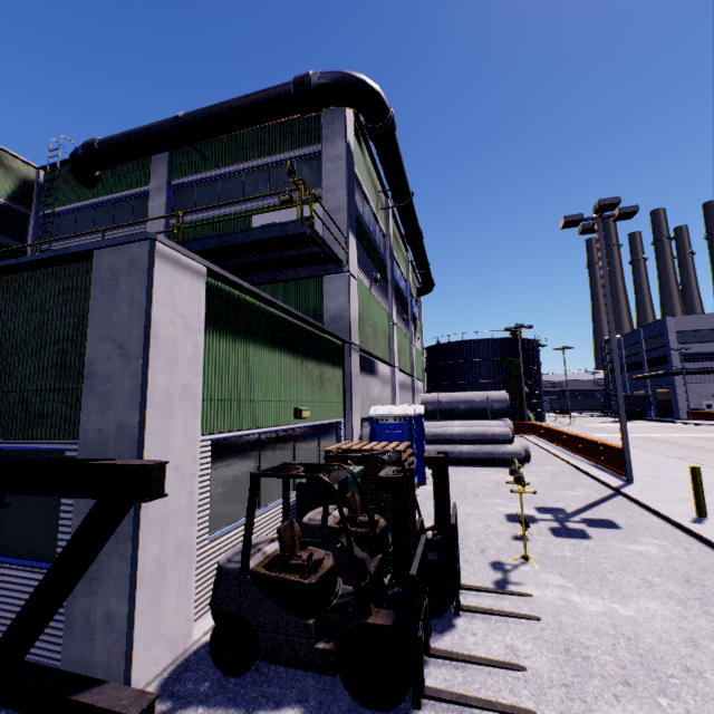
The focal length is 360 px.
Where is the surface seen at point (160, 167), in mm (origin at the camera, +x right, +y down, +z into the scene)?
(-8506, -8169, 15422)

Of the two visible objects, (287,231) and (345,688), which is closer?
(345,688)

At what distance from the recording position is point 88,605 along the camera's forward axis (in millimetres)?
3943

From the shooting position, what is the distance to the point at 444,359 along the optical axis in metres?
54.3

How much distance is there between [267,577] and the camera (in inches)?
162

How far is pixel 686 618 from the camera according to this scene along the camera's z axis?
490cm

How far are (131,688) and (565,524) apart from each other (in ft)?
29.6

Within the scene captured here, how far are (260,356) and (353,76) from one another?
1081cm

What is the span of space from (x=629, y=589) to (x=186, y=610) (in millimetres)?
6613

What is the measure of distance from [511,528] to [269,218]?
12.8 meters

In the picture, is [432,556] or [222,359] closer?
[432,556]

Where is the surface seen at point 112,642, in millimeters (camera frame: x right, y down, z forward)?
(-2606, 3033, 3799)

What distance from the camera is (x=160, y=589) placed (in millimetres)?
4133

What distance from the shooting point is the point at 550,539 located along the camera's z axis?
25.7 feet

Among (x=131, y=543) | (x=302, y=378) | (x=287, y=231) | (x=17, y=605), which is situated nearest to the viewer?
(x=131, y=543)

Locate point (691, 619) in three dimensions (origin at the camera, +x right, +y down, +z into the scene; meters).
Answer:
(4.56, 3.59, 4.88)

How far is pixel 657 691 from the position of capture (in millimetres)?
3699

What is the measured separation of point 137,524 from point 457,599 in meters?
4.23

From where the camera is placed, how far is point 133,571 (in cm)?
386

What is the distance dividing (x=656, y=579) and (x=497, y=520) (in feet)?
11.6

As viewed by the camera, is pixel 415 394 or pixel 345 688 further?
pixel 415 394

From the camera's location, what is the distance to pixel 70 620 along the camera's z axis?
3986 mm

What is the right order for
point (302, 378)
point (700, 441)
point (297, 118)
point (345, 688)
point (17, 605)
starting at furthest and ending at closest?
point (700, 441), point (297, 118), point (302, 378), point (17, 605), point (345, 688)
